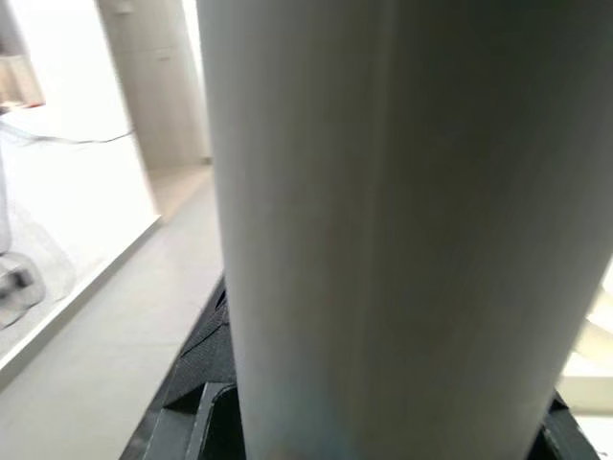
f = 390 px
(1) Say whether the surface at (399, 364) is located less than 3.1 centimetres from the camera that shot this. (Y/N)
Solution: N
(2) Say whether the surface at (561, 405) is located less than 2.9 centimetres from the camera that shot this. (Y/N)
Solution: N
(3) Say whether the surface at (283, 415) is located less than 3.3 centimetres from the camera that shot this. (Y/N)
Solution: N
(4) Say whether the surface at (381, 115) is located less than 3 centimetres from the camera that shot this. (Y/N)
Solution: N
